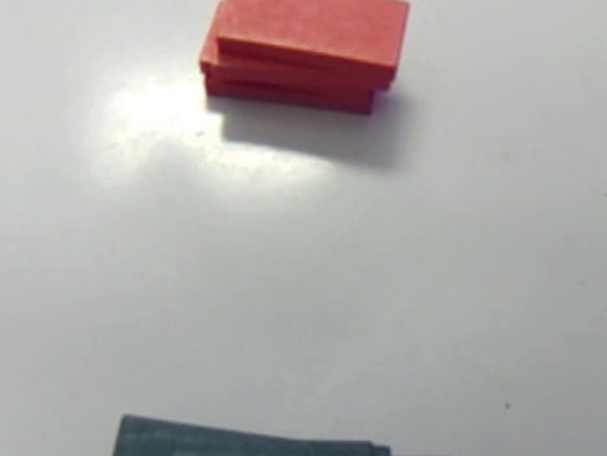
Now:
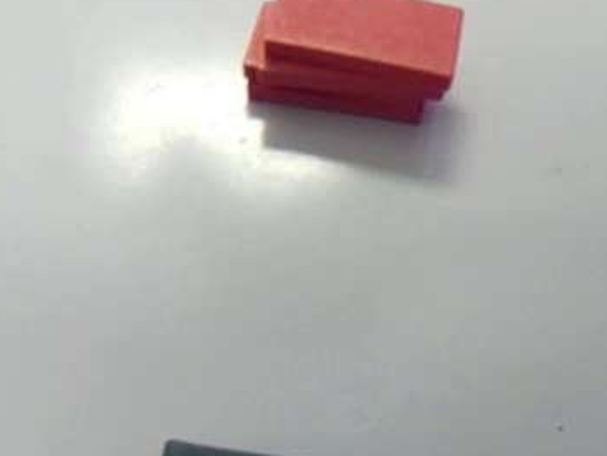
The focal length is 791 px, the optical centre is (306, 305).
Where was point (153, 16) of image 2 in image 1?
[117, 17]
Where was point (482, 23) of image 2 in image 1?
[434, 16]
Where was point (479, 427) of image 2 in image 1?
[426, 403]
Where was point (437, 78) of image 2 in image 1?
[383, 69]
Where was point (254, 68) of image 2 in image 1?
[209, 64]
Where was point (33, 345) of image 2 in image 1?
[1, 330]
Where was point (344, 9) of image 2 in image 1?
[292, 5]
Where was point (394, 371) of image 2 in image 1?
[342, 351]
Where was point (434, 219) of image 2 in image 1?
[383, 205]
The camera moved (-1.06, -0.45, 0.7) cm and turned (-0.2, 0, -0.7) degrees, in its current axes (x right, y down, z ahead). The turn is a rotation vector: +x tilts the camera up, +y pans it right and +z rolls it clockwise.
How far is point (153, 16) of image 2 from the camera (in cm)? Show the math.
Match in image 1: (117, 17)
Lens distortion: too large to triangulate
Depth ≈ 19.3 cm
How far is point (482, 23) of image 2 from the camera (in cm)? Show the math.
Match in image 1: (434, 16)
Lens distortion: too large to triangulate
Depth ≈ 19.5 cm
